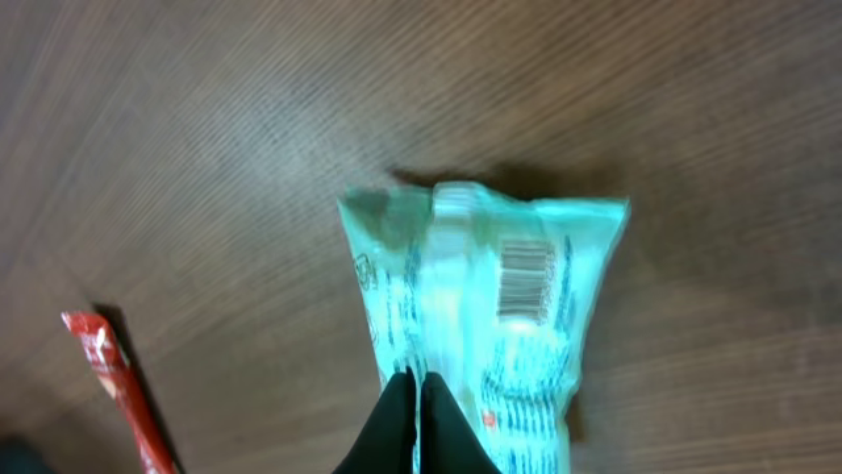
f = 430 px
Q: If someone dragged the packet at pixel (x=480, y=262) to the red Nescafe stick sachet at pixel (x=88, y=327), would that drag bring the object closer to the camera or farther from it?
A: Farther
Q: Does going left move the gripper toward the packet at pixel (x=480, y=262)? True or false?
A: False
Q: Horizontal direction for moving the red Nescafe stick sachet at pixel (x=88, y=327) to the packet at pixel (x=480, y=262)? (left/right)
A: Right
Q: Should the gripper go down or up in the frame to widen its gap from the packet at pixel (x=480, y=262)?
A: Down
